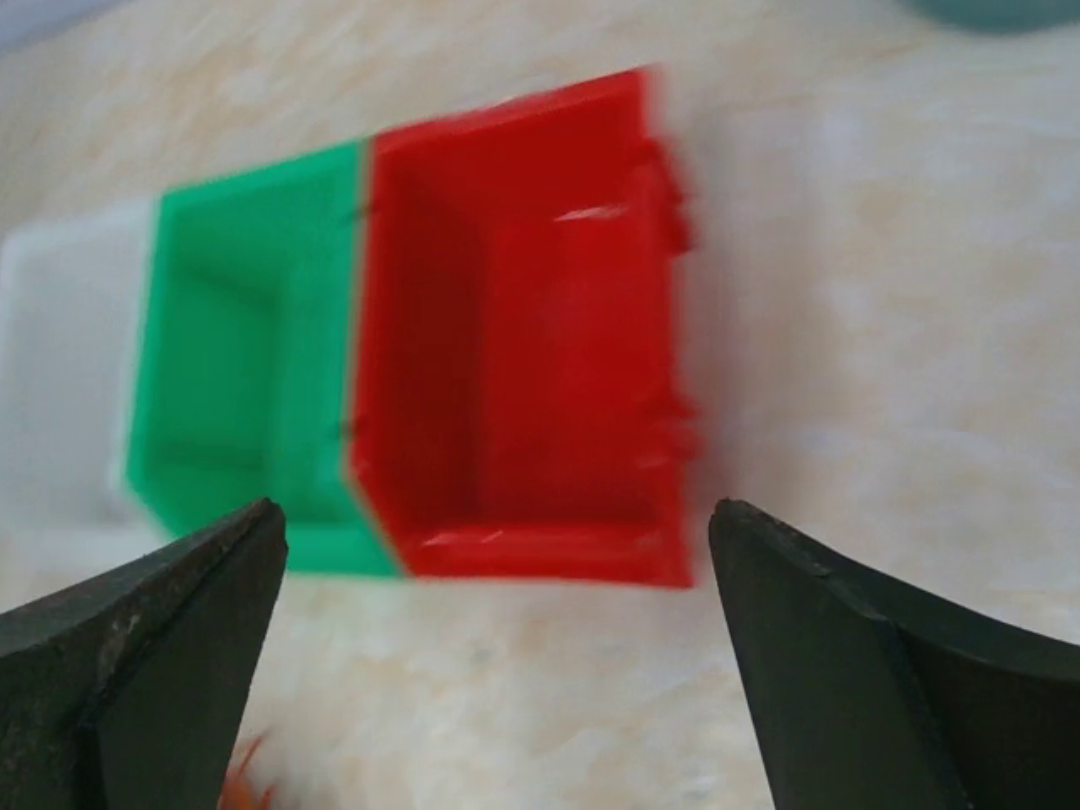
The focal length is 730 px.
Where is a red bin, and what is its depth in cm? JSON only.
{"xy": [522, 414], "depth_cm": 33.2}
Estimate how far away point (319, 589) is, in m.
0.362
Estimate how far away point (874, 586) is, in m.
0.096
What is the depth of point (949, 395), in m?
0.264
